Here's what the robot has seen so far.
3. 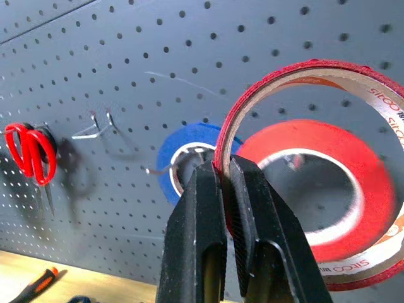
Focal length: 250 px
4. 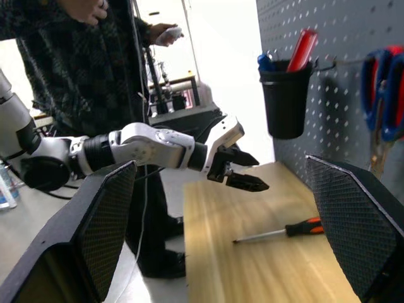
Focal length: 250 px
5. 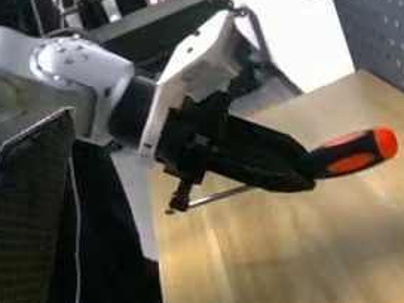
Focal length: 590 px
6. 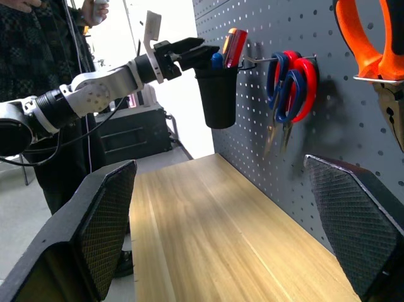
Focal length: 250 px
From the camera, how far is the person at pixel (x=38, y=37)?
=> 80.9 centimeters
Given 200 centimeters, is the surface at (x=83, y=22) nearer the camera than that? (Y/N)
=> Y
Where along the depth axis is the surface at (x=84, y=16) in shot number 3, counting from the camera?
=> 25.2 centimeters
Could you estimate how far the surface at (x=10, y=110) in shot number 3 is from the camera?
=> 35.7 centimeters
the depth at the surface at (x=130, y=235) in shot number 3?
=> 36.5 centimeters
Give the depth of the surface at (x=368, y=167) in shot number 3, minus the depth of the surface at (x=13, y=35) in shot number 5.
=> -28.2 centimeters
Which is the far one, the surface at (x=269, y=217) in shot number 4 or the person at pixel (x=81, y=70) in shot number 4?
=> the person at pixel (x=81, y=70) in shot number 4
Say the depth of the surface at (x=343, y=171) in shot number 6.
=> 7.8 centimeters
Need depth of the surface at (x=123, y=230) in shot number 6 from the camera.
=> 8.4 centimeters
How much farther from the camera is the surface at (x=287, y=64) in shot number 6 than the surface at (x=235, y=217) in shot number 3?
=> 22.9 centimeters
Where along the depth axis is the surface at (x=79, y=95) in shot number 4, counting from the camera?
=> 76.9 centimeters
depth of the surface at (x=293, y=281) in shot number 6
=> 33.3 centimeters
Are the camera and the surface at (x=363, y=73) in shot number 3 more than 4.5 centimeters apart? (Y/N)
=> Y
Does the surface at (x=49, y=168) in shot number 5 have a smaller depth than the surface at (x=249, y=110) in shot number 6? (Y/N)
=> Y
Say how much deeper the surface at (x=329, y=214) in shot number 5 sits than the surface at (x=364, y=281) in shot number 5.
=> 8.0 centimeters
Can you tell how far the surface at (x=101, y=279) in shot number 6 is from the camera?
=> 6.8 centimeters
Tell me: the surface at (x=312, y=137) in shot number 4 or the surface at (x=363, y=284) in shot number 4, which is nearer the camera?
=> the surface at (x=363, y=284) in shot number 4
